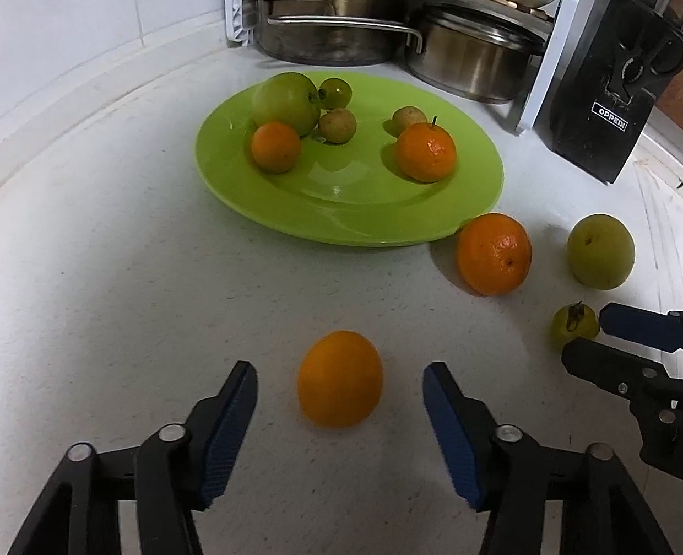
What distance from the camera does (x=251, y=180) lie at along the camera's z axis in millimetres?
193

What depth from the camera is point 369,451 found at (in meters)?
0.127

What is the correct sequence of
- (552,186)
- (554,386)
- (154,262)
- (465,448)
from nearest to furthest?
1. (465,448)
2. (554,386)
3. (154,262)
4. (552,186)

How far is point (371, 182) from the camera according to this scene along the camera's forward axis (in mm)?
215

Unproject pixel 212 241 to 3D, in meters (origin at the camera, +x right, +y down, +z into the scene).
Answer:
(-0.074, -0.021, 0.183)

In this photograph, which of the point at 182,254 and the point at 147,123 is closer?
the point at 182,254

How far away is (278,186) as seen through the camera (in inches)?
7.94

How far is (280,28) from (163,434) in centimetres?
40.9

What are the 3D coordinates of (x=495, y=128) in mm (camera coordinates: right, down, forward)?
(158, -153, 298)

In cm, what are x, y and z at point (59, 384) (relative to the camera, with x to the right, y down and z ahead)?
(-14.6, 5.5, 12.3)

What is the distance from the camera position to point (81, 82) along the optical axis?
0.241m

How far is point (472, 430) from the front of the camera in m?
0.075

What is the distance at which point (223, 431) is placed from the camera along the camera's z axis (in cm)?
7.8

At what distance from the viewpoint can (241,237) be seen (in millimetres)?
186

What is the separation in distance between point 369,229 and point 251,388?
0.103 meters

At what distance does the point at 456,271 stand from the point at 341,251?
0.066m

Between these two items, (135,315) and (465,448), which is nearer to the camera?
(465,448)

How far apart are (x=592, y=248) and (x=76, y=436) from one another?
0.297m

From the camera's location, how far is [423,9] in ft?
0.942

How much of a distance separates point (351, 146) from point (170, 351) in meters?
0.184

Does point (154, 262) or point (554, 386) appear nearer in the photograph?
point (554, 386)

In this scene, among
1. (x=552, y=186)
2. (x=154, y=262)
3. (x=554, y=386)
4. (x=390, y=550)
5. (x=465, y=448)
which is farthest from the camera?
(x=552, y=186)

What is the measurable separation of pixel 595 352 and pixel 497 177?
139mm
